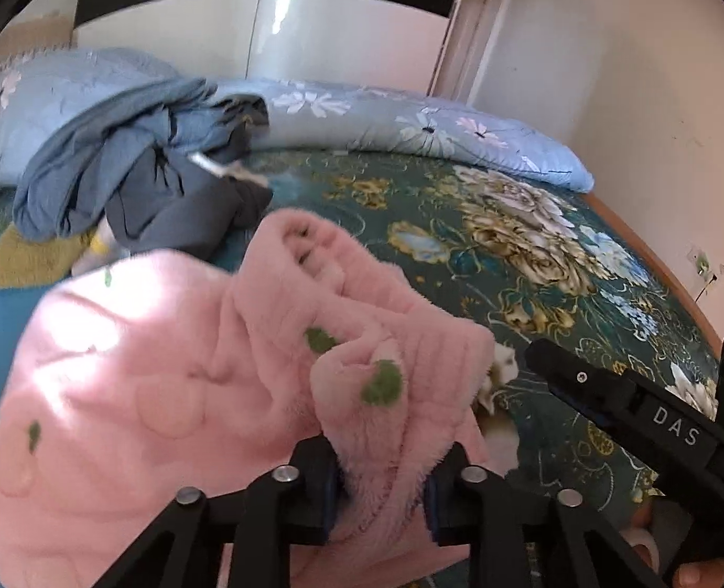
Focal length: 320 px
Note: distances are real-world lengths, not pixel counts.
What distance separates pixel 620,461 from pixel 208,207? Roughly is fine. Don't use digits.

four hundred eighty millimetres

Pixel 208,207: less than 200 millimetres from camera? (yes/no)

no

Which has the larger distance to the camera, pixel 389,148 or pixel 620,461?

pixel 389,148

Which is further into the scene, pixel 627,240 or pixel 177,359?

pixel 627,240

Tell me how far into the scene pixel 641,325 sits, measured from the camera. Roughly is fine. Don't use digits.

three hundred eighty millimetres

Tell me if pixel 438,159 is nearer to the camera than 400 millimetres. (yes/no)

no

Compute the norm of the vector from pixel 389,148 to pixel 438,159. Roughly is fine. Don't use digits.

one hundred thirty millimetres

What's the as-the-crow-flies distance from pixel 177,359 to pixel 627,240? Roughly is fine. Don't use digits.

nine hundred eighty-four millimetres

